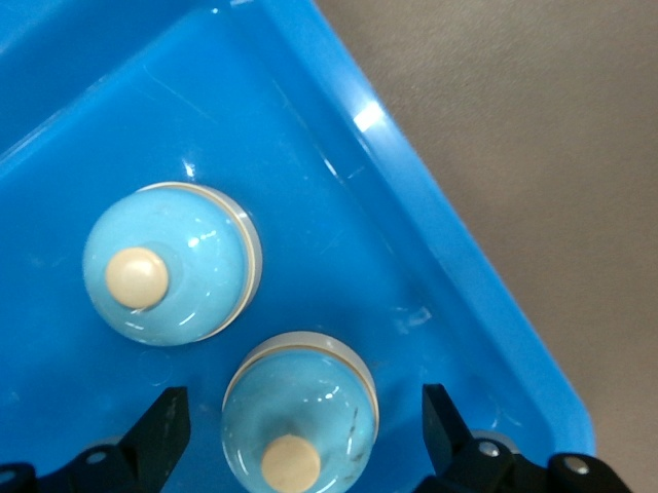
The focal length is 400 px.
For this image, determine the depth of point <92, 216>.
6.6 in.

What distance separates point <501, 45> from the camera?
6.3 in.

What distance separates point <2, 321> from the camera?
6.8 in.

